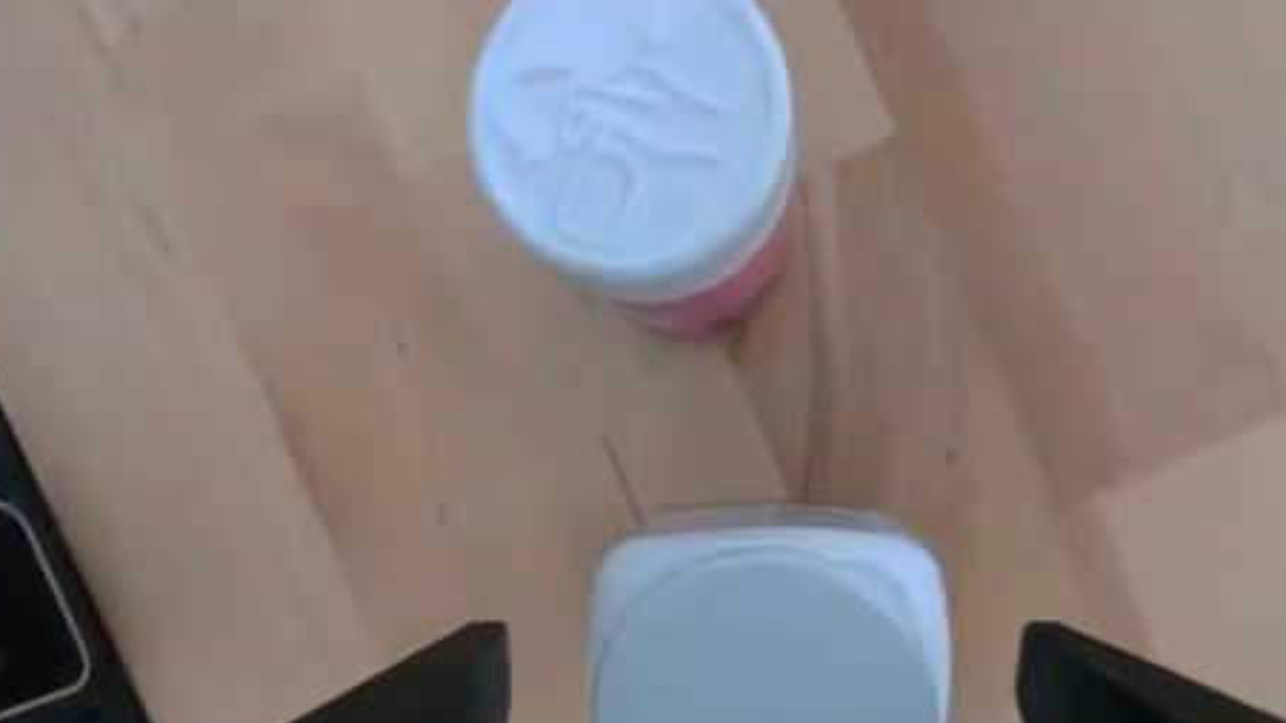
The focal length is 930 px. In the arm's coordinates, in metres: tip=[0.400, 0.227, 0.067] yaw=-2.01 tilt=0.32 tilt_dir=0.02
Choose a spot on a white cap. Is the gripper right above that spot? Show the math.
White cap: at (632, 144)
Where the gripper would land: (778, 657)
Error right in the image ≈ -0.017 m
Error up in the image ≈ 0.059 m
Image right, in the arm's axes = (cos(yaw), sin(yaw)) = (cos(-2.01), sin(-2.01)) = (-0.425, -0.905)
Image up, in the arm's axes = (-sin(yaw), cos(yaw)) = (0.905, -0.425)
Move = error right × image right + error up × image up = -0.017 × (-0.425, -0.905) + 0.059 × (0.905, -0.425) = (0.061, -0.010) m
Target = tip + move = (0.400, 0.227) + (0.061, -0.010) = (0.461, 0.217) m
Distance to move = √(0.061² + (-0.010)²) = 0.062 m
Lined up (within 0.02 m)? 0.062 ≥ 0.02, so no
